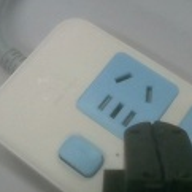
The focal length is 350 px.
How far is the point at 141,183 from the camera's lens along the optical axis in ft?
0.26

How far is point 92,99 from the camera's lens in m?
0.15

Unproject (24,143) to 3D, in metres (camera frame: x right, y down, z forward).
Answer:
(-0.030, 0.020, 0.148)

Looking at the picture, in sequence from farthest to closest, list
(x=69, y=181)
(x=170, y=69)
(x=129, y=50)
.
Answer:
(x=170, y=69) → (x=129, y=50) → (x=69, y=181)

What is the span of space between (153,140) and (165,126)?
0.02m

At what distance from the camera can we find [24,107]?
0.15 m

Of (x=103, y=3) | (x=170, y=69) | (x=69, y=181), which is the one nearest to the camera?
(x=69, y=181)

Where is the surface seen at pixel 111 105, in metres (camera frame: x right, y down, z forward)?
(0.007, 0.004, 0.151)

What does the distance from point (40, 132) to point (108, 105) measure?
1.24 inches

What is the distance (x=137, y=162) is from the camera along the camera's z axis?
0.09 metres

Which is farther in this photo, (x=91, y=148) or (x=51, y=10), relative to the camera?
(x=51, y=10)

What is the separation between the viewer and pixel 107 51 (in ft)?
0.54

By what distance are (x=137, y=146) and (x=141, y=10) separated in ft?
0.42

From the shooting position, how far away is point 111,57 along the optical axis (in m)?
0.16

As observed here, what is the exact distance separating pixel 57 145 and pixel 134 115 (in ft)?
0.11

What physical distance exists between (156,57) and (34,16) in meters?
0.08

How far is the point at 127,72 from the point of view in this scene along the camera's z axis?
0.16 metres

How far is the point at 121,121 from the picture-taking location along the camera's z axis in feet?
0.48

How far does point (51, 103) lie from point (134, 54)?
0.144 ft

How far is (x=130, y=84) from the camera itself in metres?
0.15

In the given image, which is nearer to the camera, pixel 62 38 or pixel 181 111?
pixel 181 111

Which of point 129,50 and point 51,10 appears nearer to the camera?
point 129,50

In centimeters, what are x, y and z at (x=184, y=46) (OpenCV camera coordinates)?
(5.0, -2.7, 19.4)
